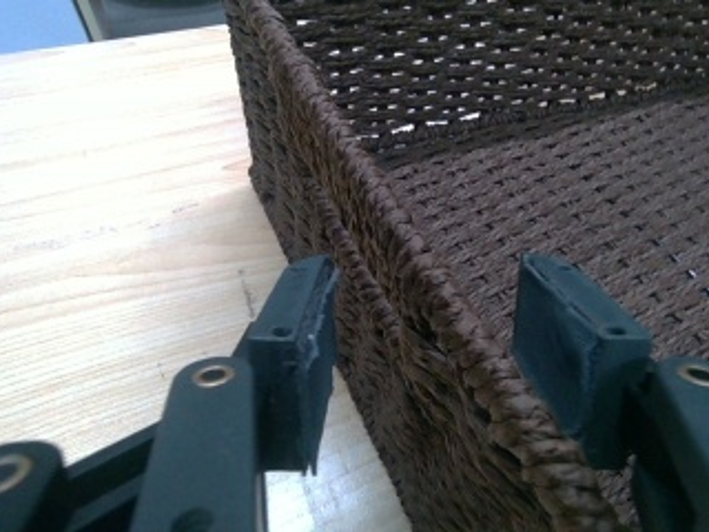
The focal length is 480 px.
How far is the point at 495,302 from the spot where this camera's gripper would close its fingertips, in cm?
12.0

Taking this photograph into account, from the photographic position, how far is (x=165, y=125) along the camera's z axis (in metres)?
0.319

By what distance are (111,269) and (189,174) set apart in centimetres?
7.6

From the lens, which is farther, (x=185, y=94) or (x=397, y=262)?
(x=185, y=94)

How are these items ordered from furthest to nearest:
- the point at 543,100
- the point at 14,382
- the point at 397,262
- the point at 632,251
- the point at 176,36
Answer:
the point at 176,36 > the point at 543,100 > the point at 632,251 > the point at 14,382 > the point at 397,262

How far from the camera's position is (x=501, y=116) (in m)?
0.303

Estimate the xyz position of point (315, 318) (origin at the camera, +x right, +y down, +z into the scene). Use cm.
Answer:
(-0.7, 0.9, 8.4)

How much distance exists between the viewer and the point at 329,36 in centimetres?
23.3

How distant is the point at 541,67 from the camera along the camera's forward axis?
29.0 cm

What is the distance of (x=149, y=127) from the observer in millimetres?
316

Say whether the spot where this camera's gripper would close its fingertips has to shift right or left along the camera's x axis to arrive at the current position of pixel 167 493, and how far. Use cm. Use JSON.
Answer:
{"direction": "left", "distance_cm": 3.4}

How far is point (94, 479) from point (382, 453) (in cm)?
13.2

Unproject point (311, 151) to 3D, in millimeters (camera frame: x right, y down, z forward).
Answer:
(-13, -35, 147)

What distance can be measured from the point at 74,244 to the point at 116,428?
108mm

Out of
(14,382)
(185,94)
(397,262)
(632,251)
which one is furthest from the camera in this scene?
(185,94)

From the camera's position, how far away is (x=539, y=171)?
0.282 meters

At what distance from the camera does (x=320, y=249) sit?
0.582 ft

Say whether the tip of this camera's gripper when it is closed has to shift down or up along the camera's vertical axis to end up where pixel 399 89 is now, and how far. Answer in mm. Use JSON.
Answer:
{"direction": "up", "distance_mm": 105}

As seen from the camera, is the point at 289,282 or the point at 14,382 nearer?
the point at 289,282

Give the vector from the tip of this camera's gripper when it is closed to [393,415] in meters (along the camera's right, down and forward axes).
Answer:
(-0.002, 0.040, 0.039)

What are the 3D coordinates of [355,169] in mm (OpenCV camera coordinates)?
(0, -21, 105)

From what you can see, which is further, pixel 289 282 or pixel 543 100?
pixel 543 100

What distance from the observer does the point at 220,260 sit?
0.248m

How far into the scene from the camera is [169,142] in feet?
1.006

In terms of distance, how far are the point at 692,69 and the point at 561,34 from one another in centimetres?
13.7

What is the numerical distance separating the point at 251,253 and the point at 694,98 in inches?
13.09

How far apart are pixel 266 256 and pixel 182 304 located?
0.047 m
